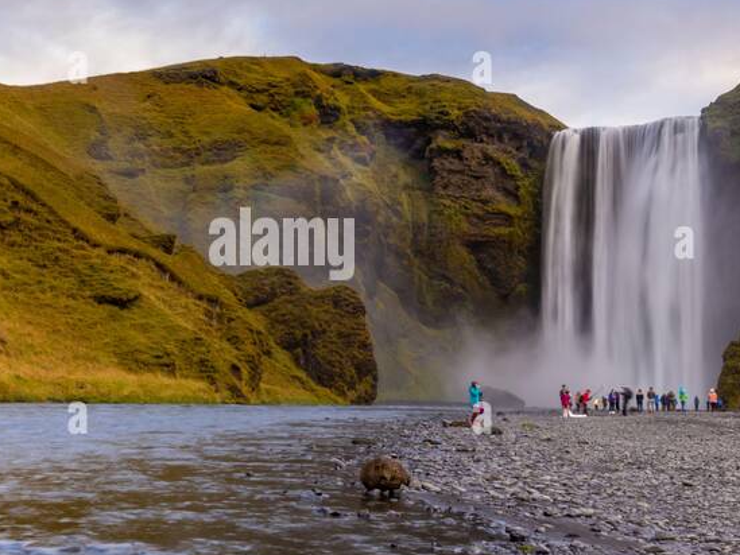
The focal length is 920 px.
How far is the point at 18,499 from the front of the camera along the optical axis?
690 inches

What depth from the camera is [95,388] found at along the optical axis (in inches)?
3006

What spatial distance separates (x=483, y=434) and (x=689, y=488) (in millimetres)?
20142

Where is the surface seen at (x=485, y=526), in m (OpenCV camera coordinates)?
(1.86, 4.09, 15.26)

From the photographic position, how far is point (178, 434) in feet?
132

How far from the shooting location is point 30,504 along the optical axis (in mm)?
16850

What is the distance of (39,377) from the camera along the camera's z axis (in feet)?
240

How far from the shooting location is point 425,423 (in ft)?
180

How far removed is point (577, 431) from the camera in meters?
45.4

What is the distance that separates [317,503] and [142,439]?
65.4ft

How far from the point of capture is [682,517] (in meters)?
16.5

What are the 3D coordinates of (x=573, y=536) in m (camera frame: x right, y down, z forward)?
(3.06, 3.98, 14.33)

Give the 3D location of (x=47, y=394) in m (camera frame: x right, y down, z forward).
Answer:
(-26.07, 9.44, 72.03)

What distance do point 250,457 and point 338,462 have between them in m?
3.24

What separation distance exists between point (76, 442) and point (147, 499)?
16.7m

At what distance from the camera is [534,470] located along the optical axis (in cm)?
2457
